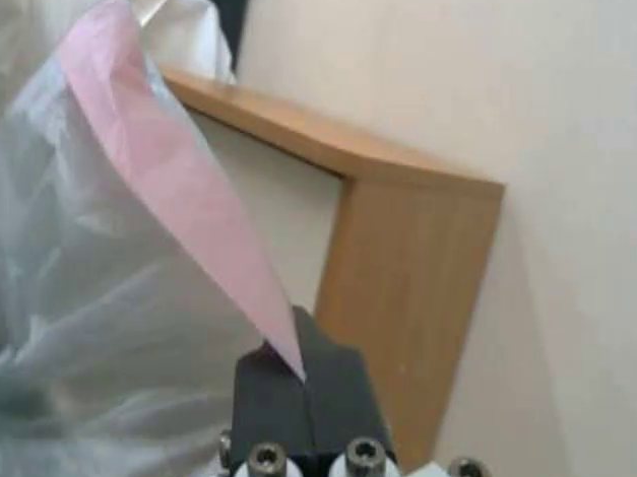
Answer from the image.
Between the spot at [229, 67] and the spot at [531, 299], the more distant from the lens is the spot at [229, 67].
The z-distance from the camera to the spot at [287, 244] is 15.5 in.
With the spot at [384, 179] set to zero depth, the spot at [553, 94] sits at 8.1 in.
The vector from the spot at [384, 179] to the spot at [553, 94] has a length of 12.0 in.
The real-world distance between the spot at [531, 299] and the spot at [229, 67] is approximately 21.4 in.
The spot at [384, 281] appears at a camera distance of 16.9 in.
